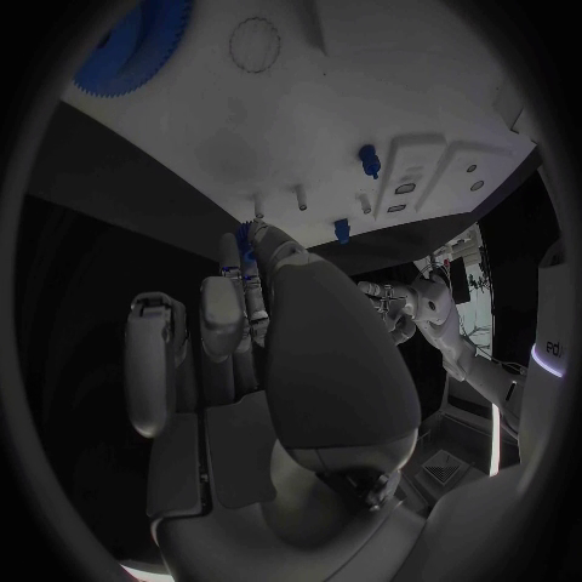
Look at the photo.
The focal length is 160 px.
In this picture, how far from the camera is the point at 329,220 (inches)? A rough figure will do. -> Maybe 8 in.
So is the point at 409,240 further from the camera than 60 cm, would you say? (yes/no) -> no
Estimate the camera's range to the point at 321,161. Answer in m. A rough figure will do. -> That's 0.11 m.
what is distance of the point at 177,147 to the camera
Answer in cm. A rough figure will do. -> It's about 7 cm away.
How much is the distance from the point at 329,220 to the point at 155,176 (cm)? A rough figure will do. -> I'd say 19 cm.
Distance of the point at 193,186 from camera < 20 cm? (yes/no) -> yes
